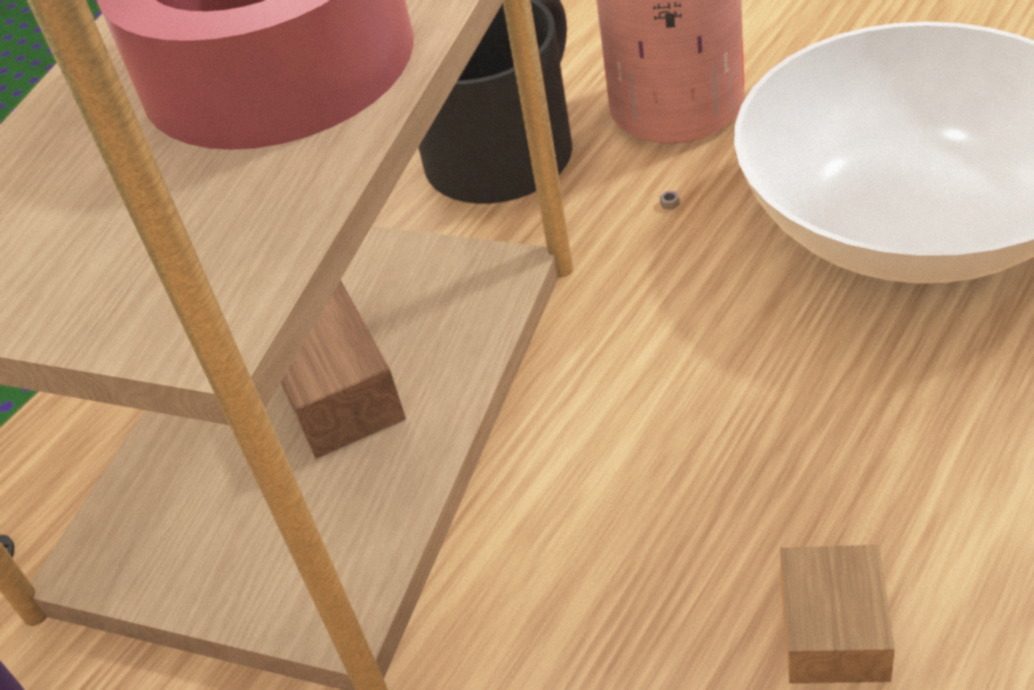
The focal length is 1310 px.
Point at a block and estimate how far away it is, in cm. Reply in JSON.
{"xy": [836, 615], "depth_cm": 50.1}
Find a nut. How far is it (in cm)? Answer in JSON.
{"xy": [670, 199], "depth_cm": 71.7}
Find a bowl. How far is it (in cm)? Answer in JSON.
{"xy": [899, 150], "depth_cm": 70.9}
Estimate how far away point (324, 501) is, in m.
0.589
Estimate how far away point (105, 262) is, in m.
0.455
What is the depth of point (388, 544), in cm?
56.7
